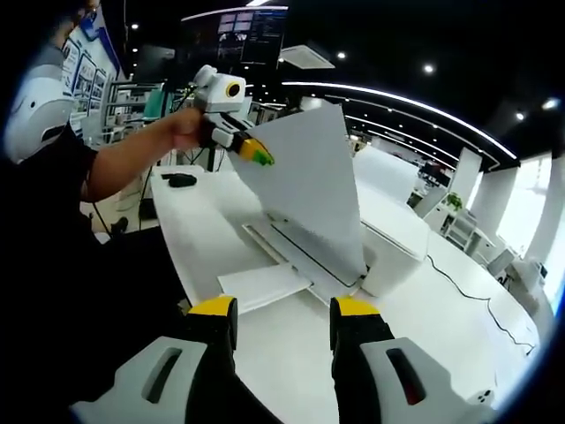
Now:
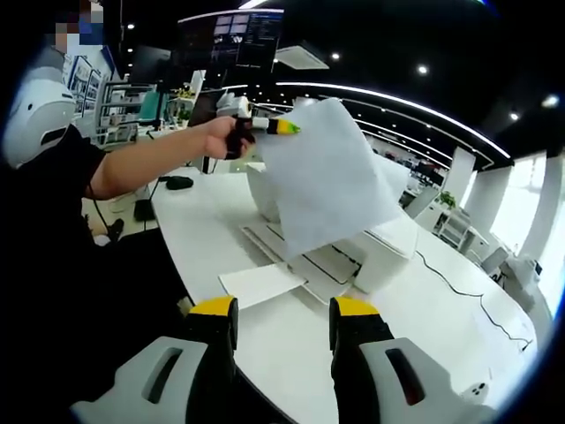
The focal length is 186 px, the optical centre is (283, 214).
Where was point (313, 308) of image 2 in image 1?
[318, 311]
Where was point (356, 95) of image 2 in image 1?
[362, 95]
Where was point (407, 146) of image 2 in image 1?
[414, 146]
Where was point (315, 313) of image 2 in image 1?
[320, 316]
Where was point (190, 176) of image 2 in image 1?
[193, 173]
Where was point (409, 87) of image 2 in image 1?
[414, 87]
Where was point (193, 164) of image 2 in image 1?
[197, 162]
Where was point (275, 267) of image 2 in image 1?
[280, 268]
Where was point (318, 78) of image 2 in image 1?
[324, 77]
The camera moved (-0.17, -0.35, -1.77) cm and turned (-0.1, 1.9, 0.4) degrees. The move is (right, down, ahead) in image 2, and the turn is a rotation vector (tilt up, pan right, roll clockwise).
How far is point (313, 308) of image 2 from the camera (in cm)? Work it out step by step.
In image 1: (318, 311)
Lens distortion: too large to triangulate
Estimated depth ≈ 28.9 cm
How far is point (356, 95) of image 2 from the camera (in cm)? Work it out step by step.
In image 1: (362, 95)
Lens distortion: too large to triangulate
Estimated depth ≈ 411.3 cm
